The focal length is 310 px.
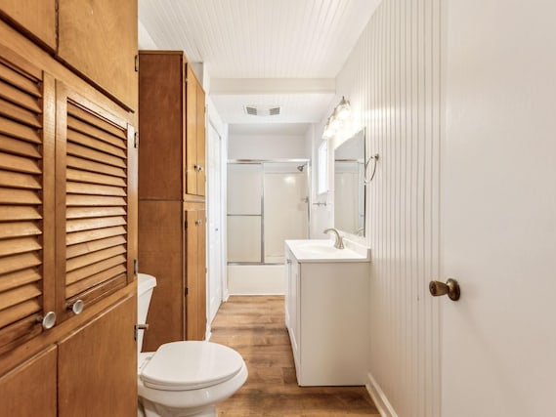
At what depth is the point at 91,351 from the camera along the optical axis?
2.49ft

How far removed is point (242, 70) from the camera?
2.85m

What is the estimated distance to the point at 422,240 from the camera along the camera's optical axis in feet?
4.44

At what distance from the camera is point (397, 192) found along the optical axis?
63.9 inches

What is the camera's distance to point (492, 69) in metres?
0.79

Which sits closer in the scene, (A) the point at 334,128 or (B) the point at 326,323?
(B) the point at 326,323

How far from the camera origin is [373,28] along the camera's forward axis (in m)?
1.96

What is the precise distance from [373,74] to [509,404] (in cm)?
178

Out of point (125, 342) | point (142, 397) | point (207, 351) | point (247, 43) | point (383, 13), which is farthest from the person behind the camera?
point (247, 43)

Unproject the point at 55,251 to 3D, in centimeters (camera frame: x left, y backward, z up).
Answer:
(46, -62, -9)

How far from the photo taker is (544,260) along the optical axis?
2.19 feet

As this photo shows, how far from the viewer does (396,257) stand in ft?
5.37

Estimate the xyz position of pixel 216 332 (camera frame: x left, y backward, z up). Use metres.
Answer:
(0.57, -2.87, -1.14)

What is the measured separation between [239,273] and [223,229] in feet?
2.36

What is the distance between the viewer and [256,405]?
1.86 m

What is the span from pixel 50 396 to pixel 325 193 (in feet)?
10.4

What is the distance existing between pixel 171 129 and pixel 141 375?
1296 mm

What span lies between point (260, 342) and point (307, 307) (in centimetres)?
90

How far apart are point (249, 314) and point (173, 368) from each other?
2.14m

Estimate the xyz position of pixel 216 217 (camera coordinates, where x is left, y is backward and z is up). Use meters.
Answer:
(0.67, -3.38, -0.09)

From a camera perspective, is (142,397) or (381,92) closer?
(142,397)

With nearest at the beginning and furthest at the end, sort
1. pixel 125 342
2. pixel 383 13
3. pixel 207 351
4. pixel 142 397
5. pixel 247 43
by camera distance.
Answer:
pixel 125 342 < pixel 142 397 < pixel 207 351 < pixel 383 13 < pixel 247 43

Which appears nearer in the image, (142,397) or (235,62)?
(142,397)
